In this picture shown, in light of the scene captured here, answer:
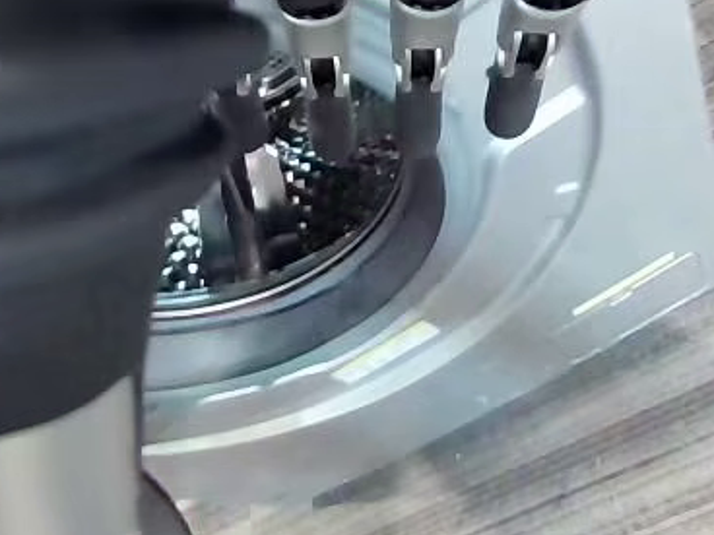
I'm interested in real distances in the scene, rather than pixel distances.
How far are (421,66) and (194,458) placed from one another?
40.7cm

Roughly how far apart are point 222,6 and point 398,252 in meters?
0.324

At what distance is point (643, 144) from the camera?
0.336 meters

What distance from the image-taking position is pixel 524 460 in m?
0.577

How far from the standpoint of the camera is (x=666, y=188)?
377 millimetres

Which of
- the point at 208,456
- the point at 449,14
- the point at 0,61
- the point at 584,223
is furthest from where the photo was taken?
the point at 208,456

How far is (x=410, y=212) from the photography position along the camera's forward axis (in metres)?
0.362

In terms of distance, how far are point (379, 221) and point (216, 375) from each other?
6.11 inches

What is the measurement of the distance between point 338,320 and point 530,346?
6.82 inches

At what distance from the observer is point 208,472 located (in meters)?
0.508

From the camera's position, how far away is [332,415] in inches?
19.16

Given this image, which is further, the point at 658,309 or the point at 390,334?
the point at 658,309

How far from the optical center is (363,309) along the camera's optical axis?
40.2 centimetres

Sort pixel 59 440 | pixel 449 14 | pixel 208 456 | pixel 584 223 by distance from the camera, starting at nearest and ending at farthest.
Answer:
pixel 59 440, pixel 449 14, pixel 584 223, pixel 208 456

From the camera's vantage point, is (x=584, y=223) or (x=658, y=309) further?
(x=658, y=309)

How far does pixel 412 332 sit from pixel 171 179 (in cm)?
36.9

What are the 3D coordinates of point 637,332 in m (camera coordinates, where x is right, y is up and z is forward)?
(0.251, -0.057, 0.561)

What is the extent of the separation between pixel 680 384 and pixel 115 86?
57.5 cm

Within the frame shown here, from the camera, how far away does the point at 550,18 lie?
11.9 centimetres

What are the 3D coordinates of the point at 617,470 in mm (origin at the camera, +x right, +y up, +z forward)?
(220, -170, 538)

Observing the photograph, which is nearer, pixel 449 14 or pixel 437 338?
pixel 449 14

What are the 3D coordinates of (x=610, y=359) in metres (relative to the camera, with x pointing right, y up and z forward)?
(0.228, -0.082, 0.567)

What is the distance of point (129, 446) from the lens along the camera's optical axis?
81mm
